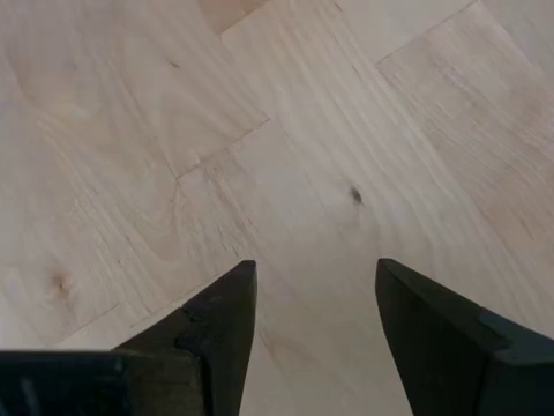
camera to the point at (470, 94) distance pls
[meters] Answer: 0.141 m
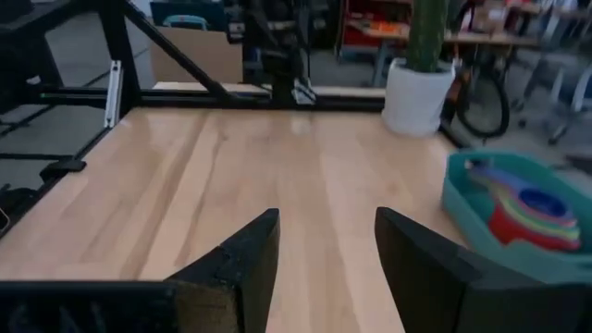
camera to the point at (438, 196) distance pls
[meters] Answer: 0.486 m
